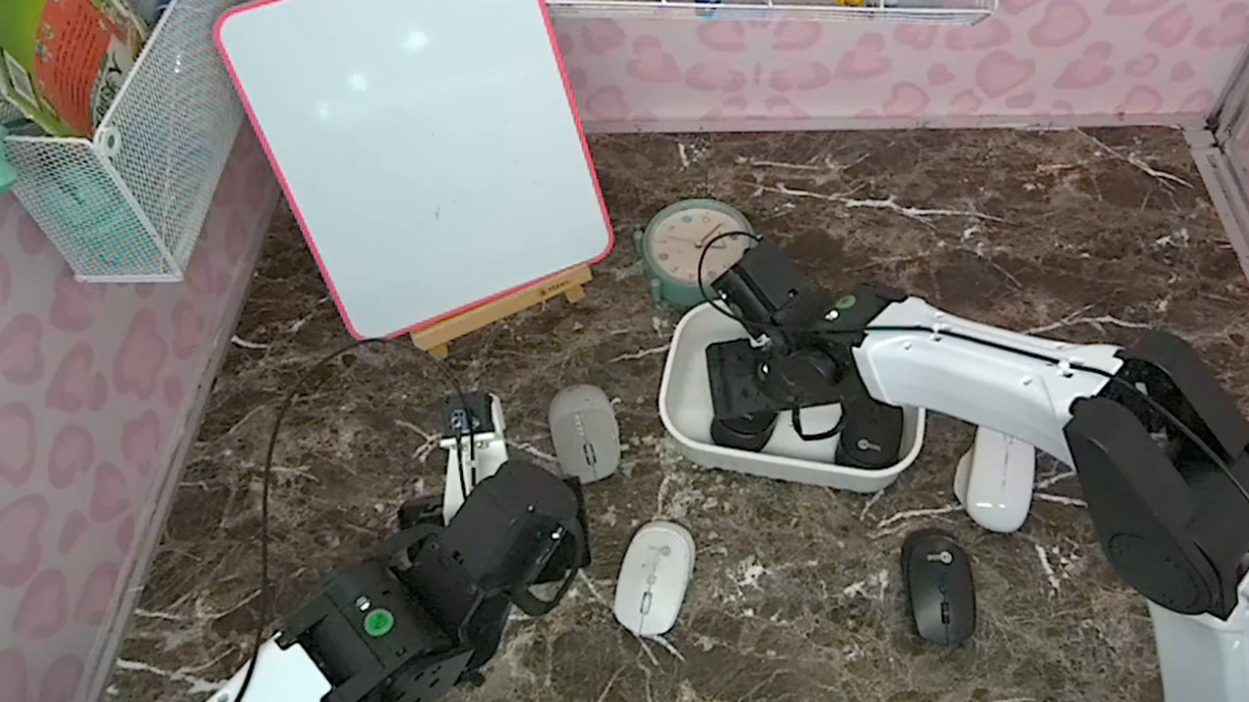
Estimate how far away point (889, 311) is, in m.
0.688
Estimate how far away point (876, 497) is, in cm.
91.9
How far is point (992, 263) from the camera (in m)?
1.098
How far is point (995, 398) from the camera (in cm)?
58.6
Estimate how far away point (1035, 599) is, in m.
0.862
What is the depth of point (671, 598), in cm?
85.3
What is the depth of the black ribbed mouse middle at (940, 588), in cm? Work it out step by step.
Real size ≈ 9.8 cm
Endpoints: (940, 530), (940, 646)
Apparent size = 646 − 530 = 116 px
Focal length ≈ 980 px
Depth = focal length × real size / apparent size = 980 × 9.8 / 116 = 82.8 cm
